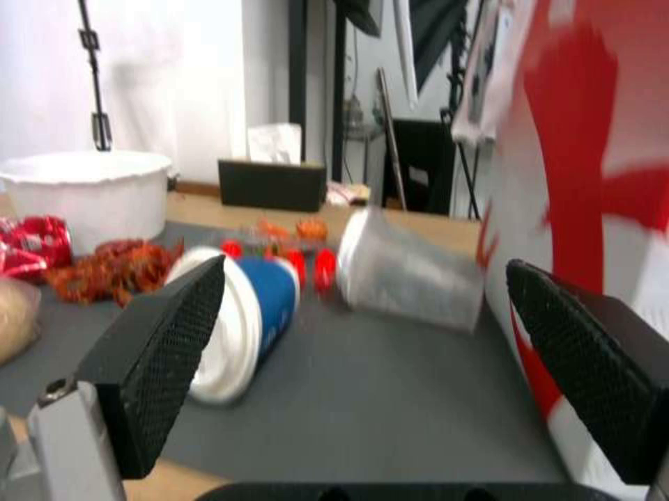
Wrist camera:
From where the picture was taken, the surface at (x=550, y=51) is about 25 centimetres away.
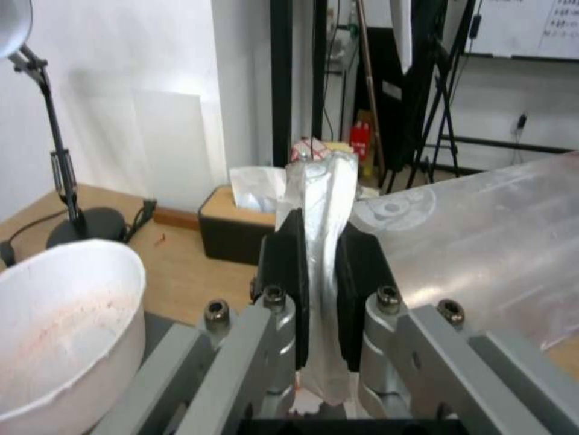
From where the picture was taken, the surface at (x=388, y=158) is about 247 centimetres away.
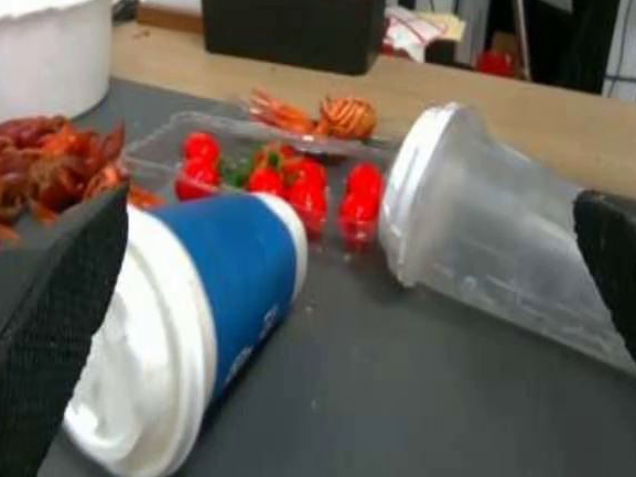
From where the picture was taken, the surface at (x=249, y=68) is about 67 centimetres away.
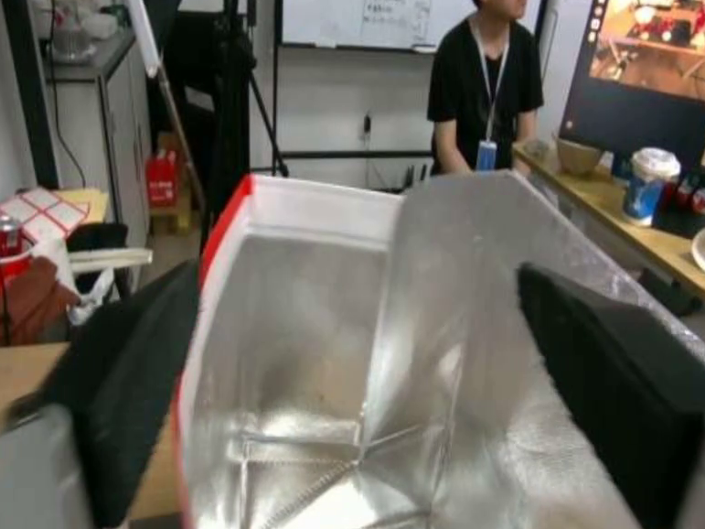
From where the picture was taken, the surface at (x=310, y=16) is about 226 centimetres away.
